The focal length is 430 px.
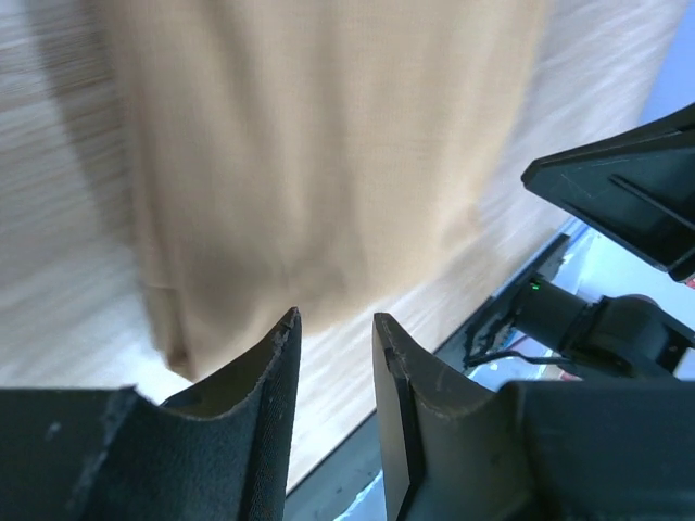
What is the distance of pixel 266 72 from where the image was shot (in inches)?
4.64

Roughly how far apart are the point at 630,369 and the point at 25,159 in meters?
0.436

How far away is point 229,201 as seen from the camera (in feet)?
0.419

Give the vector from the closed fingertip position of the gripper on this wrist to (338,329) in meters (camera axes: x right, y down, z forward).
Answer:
(-0.002, 0.019, 0.088)

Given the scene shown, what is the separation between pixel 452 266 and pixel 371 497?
0.872 ft

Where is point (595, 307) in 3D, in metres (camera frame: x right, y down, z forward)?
(0.246, 0.045, 0.422)

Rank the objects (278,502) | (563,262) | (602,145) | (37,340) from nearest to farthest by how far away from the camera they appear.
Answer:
(278,502)
(37,340)
(602,145)
(563,262)

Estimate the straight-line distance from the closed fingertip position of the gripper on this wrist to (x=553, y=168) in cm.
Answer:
12.9

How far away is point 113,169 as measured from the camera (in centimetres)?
11.4

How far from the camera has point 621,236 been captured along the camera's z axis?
0.683 feet

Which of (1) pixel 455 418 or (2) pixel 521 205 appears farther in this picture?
(2) pixel 521 205

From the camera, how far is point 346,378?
0.276 m

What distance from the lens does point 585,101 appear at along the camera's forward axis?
0.354 metres

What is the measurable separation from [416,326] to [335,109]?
0.212 meters

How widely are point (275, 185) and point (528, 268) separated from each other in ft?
1.289

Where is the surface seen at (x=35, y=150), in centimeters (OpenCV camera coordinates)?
(-7.4, -2.7, 9.9)

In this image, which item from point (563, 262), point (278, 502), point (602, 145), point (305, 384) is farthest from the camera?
point (563, 262)

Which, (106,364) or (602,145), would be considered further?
(602,145)

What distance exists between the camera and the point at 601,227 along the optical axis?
208mm

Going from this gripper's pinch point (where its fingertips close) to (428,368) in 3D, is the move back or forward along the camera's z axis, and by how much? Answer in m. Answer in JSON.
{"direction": "back", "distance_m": 0.059}

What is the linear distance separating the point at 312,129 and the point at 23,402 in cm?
11.7

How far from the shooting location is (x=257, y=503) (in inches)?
2.82

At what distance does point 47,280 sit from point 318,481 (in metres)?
0.266

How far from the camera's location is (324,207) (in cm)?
15.4

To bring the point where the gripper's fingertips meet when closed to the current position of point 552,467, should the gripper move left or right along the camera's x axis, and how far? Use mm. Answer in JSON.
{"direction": "right", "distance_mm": 18}

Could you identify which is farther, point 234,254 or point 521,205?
point 521,205

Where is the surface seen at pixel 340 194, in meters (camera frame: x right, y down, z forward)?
(-0.003, -0.025, 0.157)
